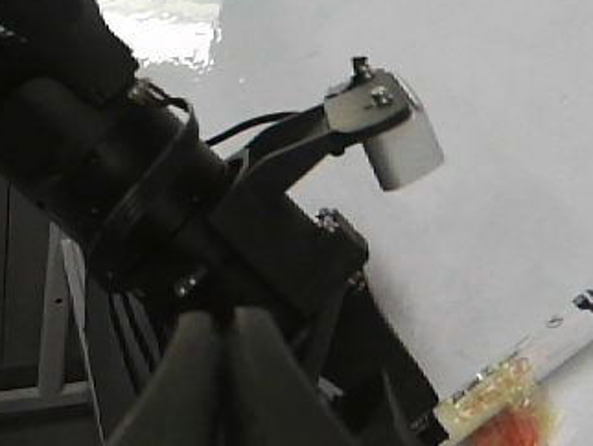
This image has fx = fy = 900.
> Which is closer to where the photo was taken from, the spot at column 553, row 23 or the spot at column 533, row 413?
the spot at column 533, row 413
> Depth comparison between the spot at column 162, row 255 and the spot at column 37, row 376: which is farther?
the spot at column 37, row 376
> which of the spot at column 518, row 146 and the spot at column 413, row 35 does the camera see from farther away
the spot at column 413, row 35
